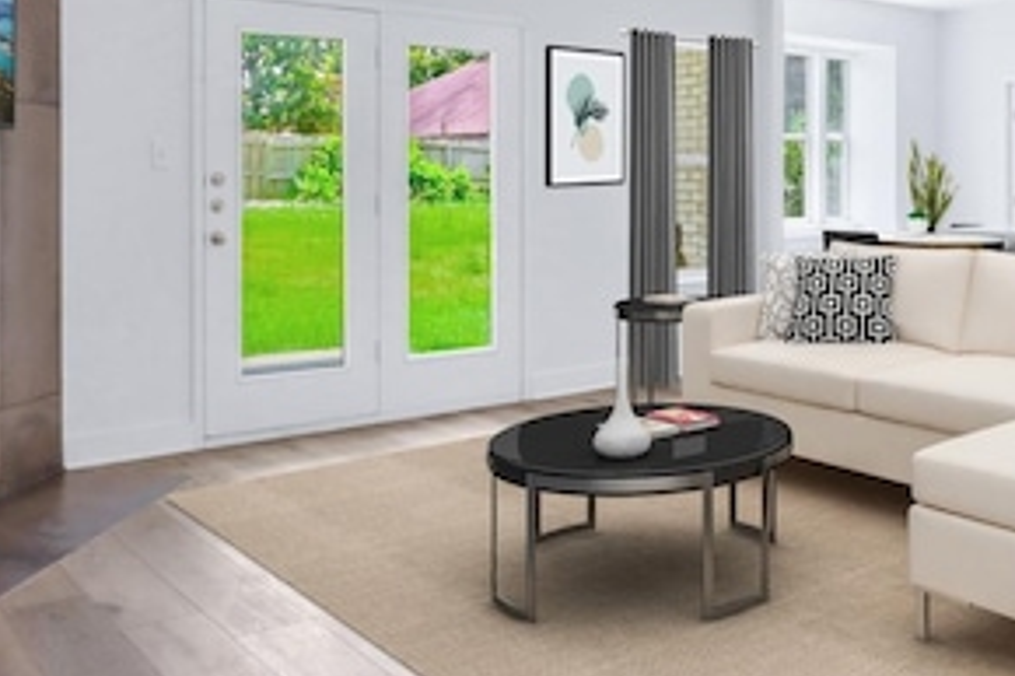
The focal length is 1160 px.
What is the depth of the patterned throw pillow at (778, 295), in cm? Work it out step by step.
Edges: (784, 252), (771, 340)
Real size ≈ 37.3 cm
Size in the image = √((784 − 771)² + (340 − 252)²) = 89 px
Distance = focal length × real size / size in the image = 1160 × 37.3 / 89 = 486.2 cm
